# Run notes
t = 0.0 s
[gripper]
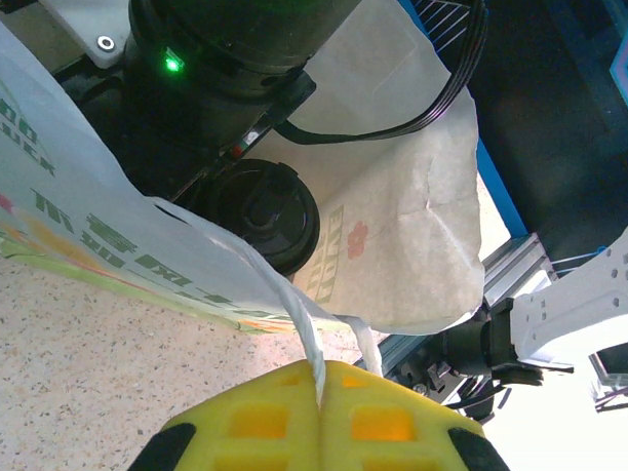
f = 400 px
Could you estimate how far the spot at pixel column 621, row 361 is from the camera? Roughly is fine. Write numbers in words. Sixty-six centimetres.
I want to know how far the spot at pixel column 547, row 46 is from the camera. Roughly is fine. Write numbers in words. Fifty-nine centimetres.
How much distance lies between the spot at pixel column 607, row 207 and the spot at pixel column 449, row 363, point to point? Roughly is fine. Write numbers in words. Thirty-seven centimetres.
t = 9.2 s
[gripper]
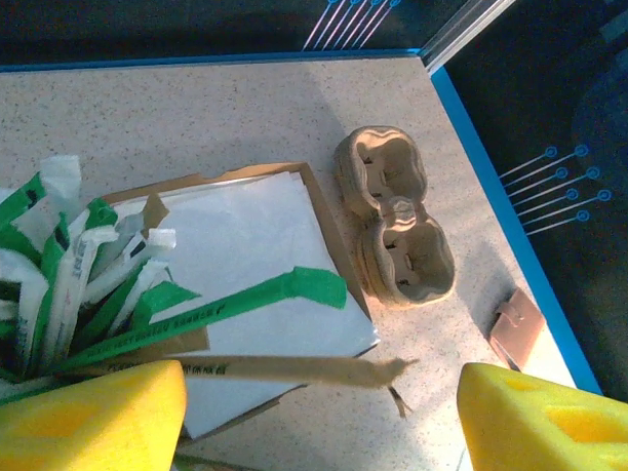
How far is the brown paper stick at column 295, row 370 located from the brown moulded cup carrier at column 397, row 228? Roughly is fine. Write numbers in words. Thirty-two centimetres.
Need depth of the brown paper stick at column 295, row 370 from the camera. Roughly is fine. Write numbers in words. Sixteen centimetres.
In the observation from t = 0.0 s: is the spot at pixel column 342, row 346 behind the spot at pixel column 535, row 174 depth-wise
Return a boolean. False
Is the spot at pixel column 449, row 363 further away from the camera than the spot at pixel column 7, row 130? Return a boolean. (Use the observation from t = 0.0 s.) True
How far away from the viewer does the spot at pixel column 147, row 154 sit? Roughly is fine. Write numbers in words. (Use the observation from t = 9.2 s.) Forty-two centimetres.
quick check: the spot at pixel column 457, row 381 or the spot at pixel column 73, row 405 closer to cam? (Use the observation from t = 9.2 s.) The spot at pixel column 73, row 405.
